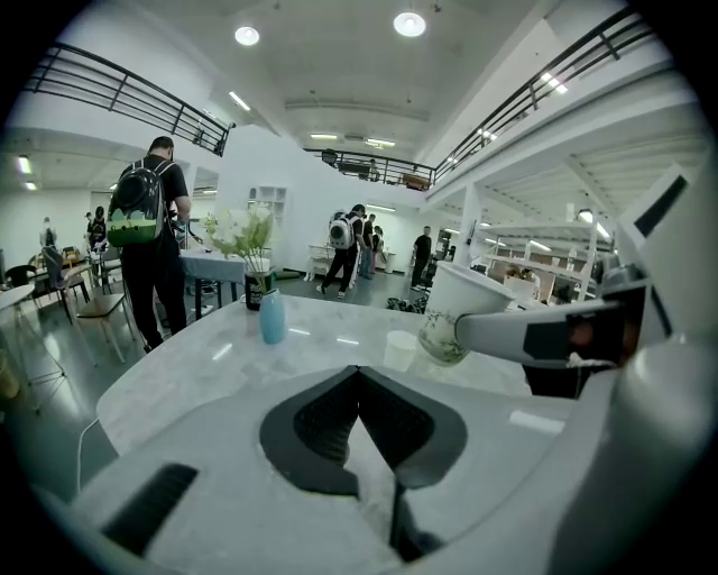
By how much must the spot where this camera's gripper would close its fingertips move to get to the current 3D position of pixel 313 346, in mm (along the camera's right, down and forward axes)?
(-117, 96, 273)

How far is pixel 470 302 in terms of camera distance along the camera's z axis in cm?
11.4

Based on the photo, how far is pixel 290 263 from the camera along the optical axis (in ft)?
11.53

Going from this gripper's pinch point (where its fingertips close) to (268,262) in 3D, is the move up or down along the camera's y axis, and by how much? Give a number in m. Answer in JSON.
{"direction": "up", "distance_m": 0.121}

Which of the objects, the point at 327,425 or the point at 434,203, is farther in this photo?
the point at 434,203

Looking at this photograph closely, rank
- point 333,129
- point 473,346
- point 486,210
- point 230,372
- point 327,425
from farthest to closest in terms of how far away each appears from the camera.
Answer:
point 333,129, point 486,210, point 230,372, point 473,346, point 327,425

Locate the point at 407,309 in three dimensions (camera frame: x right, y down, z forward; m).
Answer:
(0.712, 0.380, 2.431)

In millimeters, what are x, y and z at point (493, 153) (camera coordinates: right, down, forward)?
(1958, -1914, 1726)

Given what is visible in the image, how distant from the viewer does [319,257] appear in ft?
10.64

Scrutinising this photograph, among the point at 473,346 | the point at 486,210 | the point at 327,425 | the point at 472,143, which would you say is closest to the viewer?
the point at 327,425

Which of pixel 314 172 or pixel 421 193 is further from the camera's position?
pixel 421 193

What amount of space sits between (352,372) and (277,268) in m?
3.87

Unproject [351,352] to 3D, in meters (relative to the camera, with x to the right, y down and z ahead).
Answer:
(-0.018, 0.162, 0.385)

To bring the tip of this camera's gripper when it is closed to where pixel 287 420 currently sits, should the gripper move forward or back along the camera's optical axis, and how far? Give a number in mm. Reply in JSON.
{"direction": "back", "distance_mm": 60}

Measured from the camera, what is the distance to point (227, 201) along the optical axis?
10.000 ft

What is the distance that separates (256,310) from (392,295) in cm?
303.6

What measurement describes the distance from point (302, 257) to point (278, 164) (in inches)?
84.19

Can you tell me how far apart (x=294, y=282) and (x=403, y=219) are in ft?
13.01

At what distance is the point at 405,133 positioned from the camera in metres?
4.12

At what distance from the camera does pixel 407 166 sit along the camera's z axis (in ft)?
15.10

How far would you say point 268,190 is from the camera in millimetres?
3100

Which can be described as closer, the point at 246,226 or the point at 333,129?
the point at 246,226

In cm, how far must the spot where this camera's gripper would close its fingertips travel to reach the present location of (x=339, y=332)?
36.5

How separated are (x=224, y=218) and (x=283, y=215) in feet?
11.60

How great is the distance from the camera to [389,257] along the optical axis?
17.893 ft

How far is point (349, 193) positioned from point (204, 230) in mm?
3658

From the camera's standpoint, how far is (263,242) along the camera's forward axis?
0.31 meters
